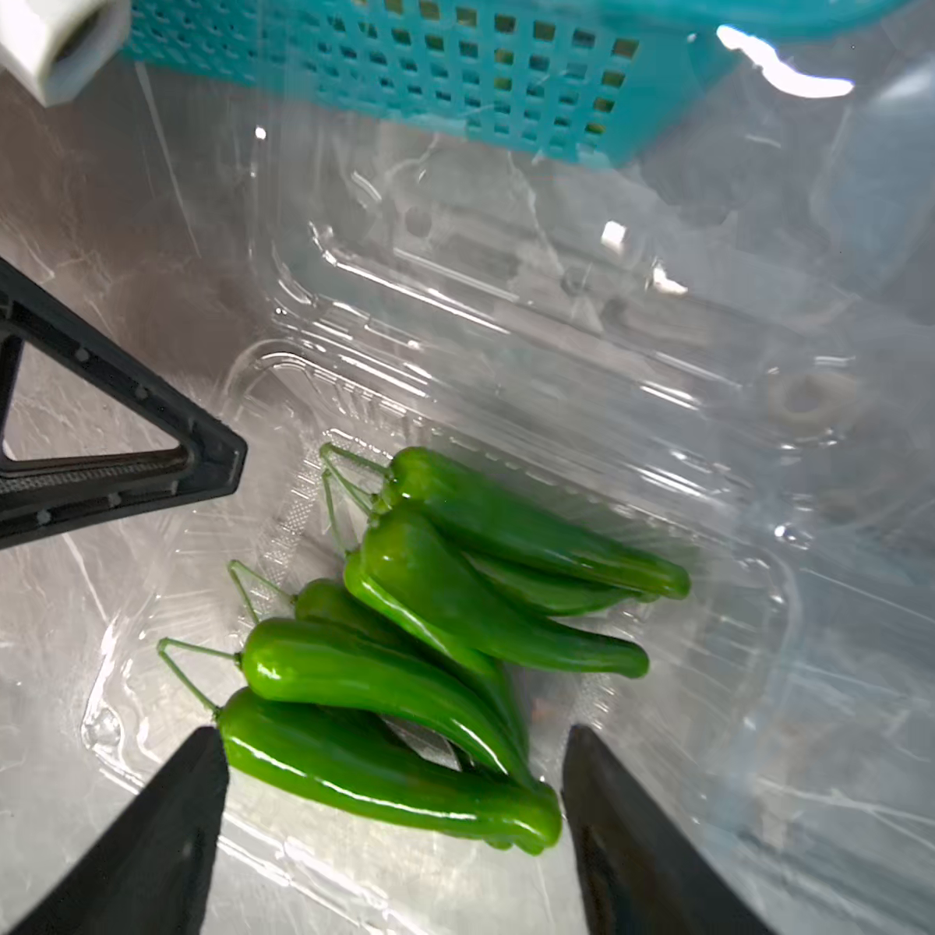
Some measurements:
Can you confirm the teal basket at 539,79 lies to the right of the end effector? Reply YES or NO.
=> YES
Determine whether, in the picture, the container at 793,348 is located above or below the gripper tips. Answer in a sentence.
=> The container at 793,348 appears above the gripper tips in the picture.
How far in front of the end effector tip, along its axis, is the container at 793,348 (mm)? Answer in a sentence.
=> Ignoring sideways offset, the container at 793,348 is ahead of the fingertips along the gripper's pointing direction by 129 mm.
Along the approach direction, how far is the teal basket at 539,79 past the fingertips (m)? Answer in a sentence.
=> Counting only the direction the gripper points, the teal basket at 539,79 is ahead of the jaw tips by 0.135 m.
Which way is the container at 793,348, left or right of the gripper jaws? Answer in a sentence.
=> Relative to the end effector, the container at 793,348 falls on the right.
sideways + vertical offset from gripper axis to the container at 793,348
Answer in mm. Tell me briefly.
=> Move 147 mm right and 35 mm up.
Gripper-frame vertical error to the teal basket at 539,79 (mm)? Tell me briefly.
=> Shift 113 mm up.
